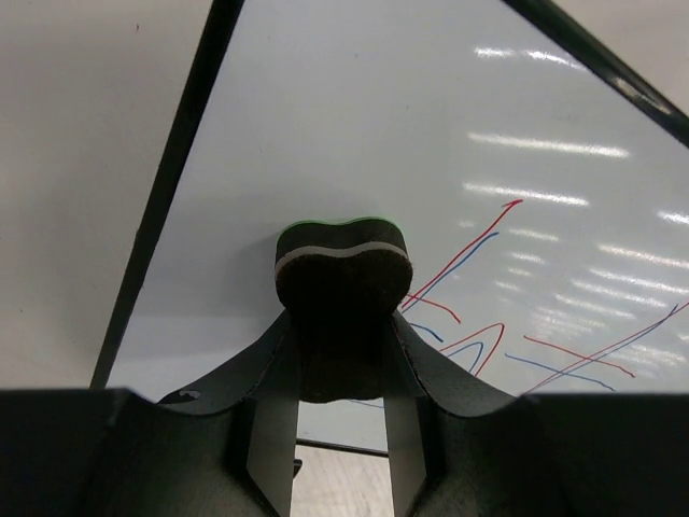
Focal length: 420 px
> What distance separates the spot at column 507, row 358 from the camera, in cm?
18
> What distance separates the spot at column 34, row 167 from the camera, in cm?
18
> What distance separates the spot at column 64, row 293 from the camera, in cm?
19
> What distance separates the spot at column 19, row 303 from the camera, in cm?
19
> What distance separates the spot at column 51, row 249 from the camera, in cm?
19
